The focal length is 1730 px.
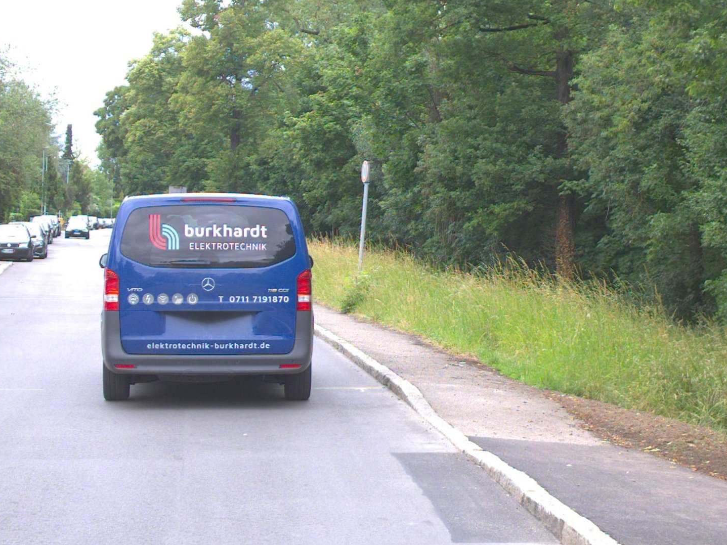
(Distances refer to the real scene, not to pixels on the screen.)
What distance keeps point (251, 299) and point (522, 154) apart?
108 ft

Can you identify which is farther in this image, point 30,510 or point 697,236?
point 697,236

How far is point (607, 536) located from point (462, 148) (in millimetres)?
40471

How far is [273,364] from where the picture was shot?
14.4 m

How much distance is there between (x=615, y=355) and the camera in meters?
18.5

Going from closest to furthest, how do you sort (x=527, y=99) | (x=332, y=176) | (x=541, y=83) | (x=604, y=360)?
(x=604, y=360) → (x=527, y=99) → (x=541, y=83) → (x=332, y=176)

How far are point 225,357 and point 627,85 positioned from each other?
26.3 metres

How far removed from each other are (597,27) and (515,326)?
23.7m

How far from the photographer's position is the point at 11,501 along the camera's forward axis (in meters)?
9.80

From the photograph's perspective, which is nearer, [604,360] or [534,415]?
[534,415]

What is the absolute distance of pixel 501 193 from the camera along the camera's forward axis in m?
47.8

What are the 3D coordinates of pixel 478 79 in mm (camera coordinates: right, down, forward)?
(3266, -5446, 49185)

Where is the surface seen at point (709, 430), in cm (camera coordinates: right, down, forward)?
(301, 137, 1515)

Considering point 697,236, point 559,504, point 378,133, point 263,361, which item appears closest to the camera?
point 559,504

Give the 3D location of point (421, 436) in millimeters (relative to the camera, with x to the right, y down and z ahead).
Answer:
(438, 1238, 13186)

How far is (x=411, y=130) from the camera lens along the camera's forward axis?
2231 inches

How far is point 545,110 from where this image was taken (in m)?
46.0

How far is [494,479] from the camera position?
36.0ft

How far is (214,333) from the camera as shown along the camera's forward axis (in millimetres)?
14310

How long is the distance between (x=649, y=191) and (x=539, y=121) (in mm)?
10319

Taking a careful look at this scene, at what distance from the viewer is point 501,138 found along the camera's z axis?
155 feet

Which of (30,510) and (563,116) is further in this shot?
(563,116)

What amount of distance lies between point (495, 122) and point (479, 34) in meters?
2.61
